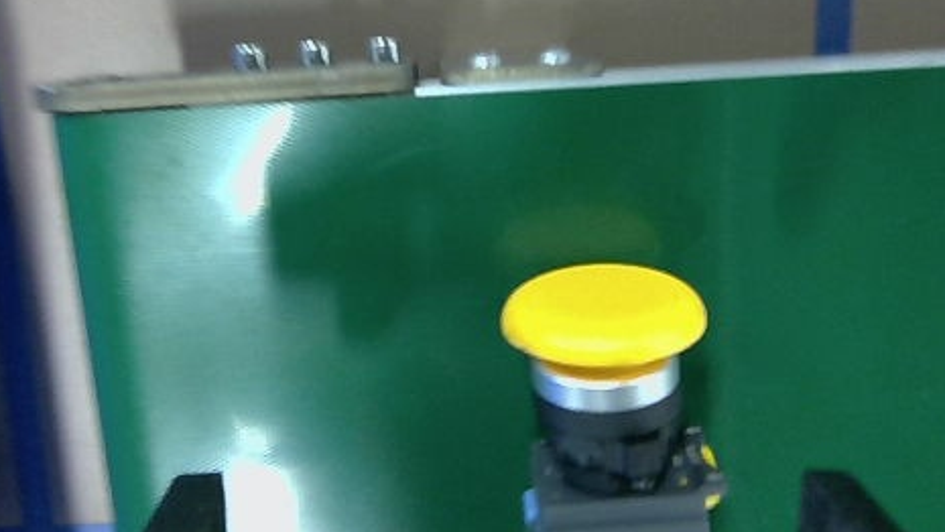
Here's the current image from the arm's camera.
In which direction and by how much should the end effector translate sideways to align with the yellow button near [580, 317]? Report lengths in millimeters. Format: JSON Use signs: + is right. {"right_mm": 14}
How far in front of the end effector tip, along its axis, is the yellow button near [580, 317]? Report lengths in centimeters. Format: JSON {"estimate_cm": 3.4}
